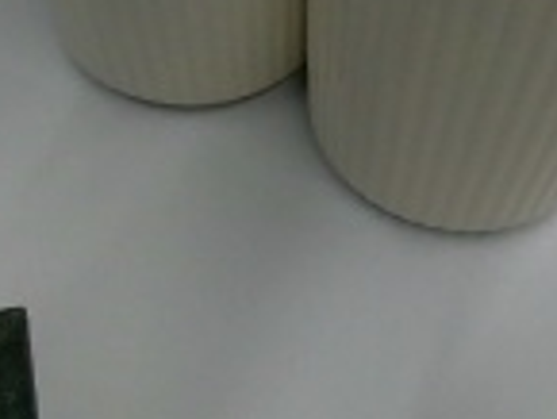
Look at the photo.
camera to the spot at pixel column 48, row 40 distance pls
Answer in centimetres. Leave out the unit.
26.6
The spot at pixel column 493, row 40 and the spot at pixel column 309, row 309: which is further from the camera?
spot at pixel column 309, row 309
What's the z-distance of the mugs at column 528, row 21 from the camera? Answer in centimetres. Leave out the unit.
15.5
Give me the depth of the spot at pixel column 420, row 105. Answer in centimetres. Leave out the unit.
18.5
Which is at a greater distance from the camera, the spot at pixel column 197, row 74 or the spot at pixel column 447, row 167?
spot at pixel column 197, row 74
